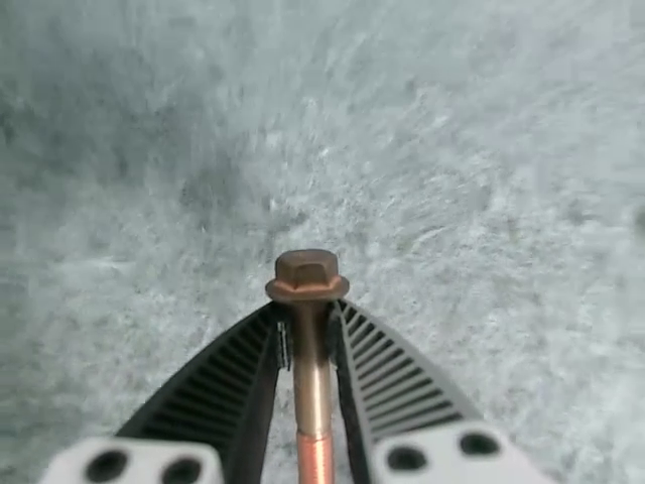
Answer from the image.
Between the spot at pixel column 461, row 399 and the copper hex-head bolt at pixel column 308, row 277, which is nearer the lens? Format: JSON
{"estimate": "spot at pixel column 461, row 399"}
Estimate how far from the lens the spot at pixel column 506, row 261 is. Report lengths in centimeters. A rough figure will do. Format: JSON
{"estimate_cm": 19}
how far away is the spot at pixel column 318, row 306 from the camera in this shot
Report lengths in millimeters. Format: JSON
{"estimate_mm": 118}
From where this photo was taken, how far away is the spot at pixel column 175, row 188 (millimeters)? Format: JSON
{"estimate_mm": 174}
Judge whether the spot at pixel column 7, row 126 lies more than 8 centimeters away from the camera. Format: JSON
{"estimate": true}
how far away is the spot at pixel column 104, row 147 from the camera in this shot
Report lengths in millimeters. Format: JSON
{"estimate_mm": 171}
